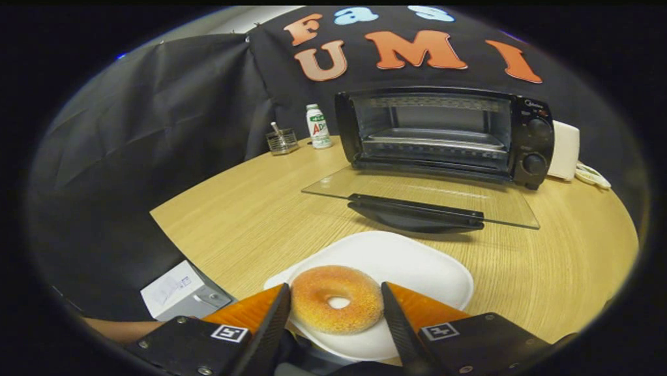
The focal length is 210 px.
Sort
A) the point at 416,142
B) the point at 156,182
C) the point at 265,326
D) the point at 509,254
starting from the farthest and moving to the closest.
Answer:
the point at 156,182
the point at 416,142
the point at 509,254
the point at 265,326

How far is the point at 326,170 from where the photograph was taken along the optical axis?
1.615 ft

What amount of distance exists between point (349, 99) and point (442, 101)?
158 millimetres

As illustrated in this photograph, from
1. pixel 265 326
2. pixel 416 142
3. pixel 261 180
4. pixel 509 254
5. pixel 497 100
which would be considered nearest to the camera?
pixel 265 326

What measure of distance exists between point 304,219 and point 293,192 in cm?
10.8

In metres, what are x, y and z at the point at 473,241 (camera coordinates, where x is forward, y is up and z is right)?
(0.194, -0.063, 0.157)

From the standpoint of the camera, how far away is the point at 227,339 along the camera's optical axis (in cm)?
5.5

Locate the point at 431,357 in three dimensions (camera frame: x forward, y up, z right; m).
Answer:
(0.044, -0.065, 0.034)

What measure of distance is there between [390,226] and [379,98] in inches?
9.85

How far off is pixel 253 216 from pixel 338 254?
204 mm

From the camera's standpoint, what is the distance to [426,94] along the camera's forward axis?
0.933 feet

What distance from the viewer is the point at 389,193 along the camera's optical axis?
324mm

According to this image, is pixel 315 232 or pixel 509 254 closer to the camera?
pixel 509 254

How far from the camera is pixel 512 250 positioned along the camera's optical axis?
16.4 centimetres

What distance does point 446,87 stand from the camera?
0.830 feet

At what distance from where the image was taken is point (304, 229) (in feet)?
0.938

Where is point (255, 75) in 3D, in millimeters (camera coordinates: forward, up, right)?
(989, 744, -434)

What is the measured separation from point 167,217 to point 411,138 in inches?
24.09

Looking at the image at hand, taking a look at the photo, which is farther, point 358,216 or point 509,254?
point 358,216

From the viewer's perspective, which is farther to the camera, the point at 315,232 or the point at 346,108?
the point at 346,108

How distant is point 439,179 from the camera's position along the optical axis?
33.9 centimetres

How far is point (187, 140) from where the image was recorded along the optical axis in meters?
0.809

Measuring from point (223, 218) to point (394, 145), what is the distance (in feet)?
1.163
